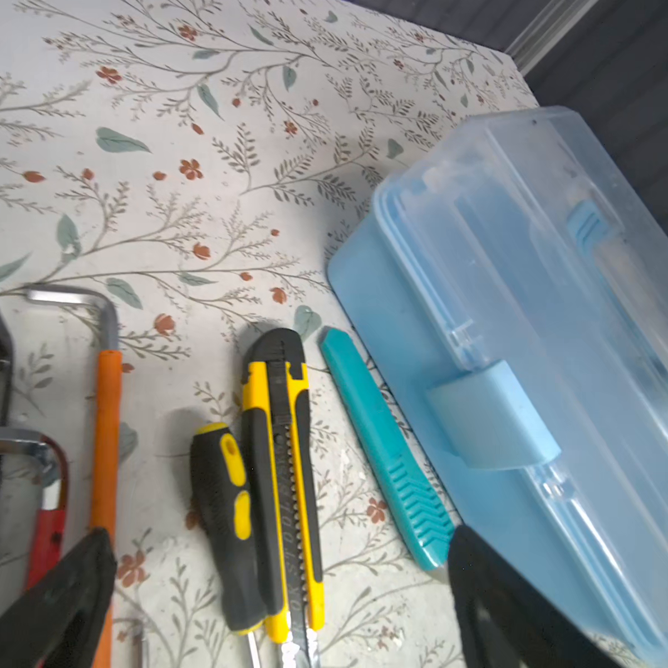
Along the gripper's axis, how far is the black-and-yellow screwdriver near 217,467 ahead of the jaws? Don't use digits.
=> Sixty-eight millimetres.
Give the horizontal offset in the image from the fingertips to the black-and-yellow screwdriver near 217,467. Don't use digits.
=> Left twenty-seven millimetres.
